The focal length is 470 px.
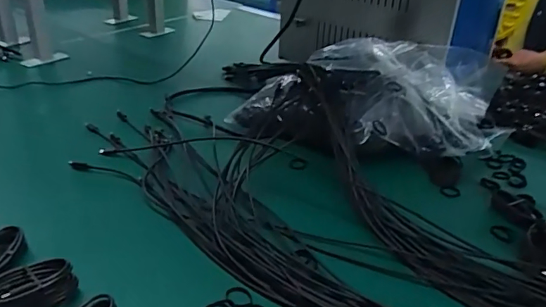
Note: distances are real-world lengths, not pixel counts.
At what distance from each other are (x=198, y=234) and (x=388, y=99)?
0.36m

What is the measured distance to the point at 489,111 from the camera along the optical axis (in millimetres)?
823

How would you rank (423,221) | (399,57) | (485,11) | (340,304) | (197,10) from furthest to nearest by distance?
(197,10) → (485,11) → (399,57) → (423,221) → (340,304)

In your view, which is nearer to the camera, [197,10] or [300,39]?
[300,39]

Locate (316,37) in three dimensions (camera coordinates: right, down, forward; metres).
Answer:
(0.092, -0.246, 1.006)

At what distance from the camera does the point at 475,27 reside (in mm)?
913

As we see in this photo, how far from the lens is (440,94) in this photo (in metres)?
0.74

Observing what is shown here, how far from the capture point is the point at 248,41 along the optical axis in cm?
148.9

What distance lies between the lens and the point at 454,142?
0.79 meters

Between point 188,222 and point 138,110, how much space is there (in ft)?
1.14

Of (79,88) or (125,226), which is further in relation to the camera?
(79,88)

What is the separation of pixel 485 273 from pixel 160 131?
50.7cm

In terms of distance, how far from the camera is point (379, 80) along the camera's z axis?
2.463 ft

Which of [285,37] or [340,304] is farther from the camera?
[285,37]

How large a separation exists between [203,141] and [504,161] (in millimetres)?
464

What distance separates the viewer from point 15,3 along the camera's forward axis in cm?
124.5

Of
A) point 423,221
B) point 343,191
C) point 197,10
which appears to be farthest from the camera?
point 197,10

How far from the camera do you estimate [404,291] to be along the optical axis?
48.8 centimetres

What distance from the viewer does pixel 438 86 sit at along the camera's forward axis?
2.508 ft

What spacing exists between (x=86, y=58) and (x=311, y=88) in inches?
26.74

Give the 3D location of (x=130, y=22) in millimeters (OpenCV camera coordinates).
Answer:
(-399, -367, 1327)

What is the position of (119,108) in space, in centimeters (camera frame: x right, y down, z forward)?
(-26.7, -7.9, 82.7)

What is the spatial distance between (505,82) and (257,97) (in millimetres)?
579
